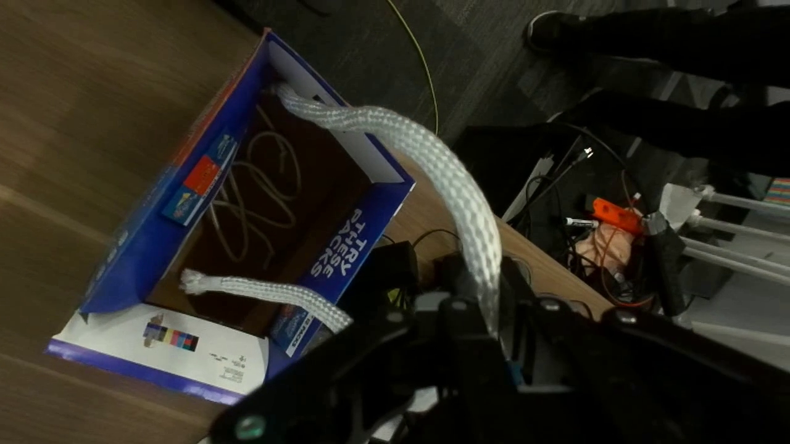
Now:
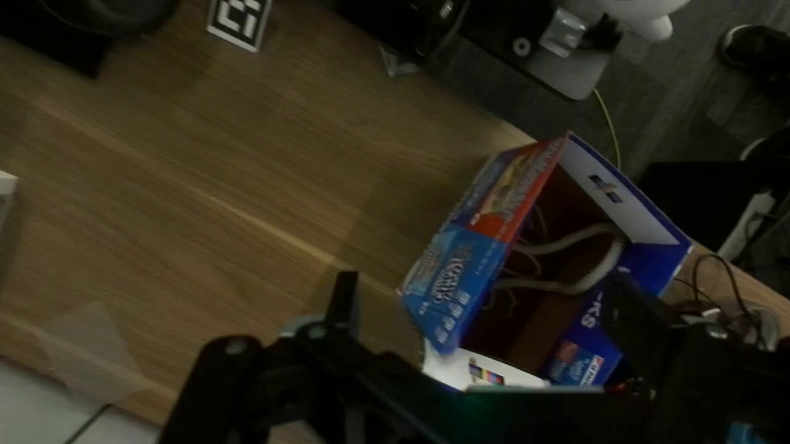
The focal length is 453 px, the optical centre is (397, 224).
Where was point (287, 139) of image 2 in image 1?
out of view
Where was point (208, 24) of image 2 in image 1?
out of view
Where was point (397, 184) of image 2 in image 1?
[109, 99]
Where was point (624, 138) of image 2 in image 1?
[443, 99]
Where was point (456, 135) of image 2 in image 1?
[194, 46]
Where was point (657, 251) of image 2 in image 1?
[385, 189]
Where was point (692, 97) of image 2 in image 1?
[506, 65]
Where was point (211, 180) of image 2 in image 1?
out of view
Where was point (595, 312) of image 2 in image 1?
[324, 259]
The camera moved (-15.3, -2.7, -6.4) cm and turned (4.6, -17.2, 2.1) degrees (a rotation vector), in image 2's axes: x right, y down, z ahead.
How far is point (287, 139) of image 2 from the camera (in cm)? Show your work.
Match in image 1: out of view, so can't triangulate
Estimated depth ≈ 60.5 cm
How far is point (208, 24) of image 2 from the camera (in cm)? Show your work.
Match in image 1: out of view, so can't triangulate
Estimated depth ≈ 57.1 cm
